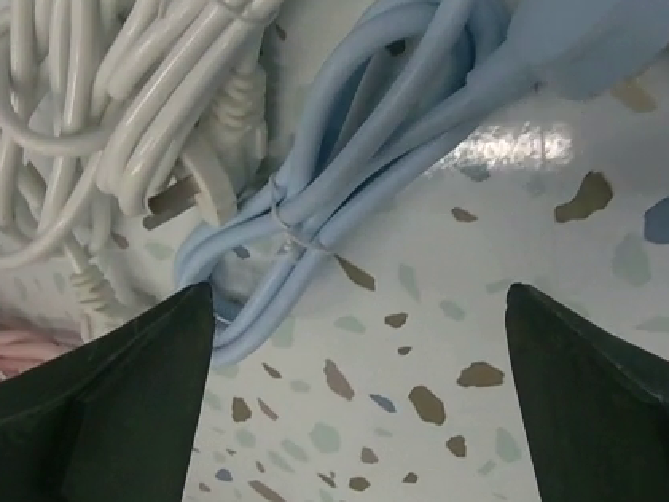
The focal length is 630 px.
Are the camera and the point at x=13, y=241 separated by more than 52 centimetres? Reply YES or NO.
NO

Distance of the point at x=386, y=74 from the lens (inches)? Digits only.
6.6

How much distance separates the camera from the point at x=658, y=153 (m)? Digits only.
0.153

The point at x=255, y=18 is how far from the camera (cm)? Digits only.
16.0

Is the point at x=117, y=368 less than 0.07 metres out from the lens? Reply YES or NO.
NO

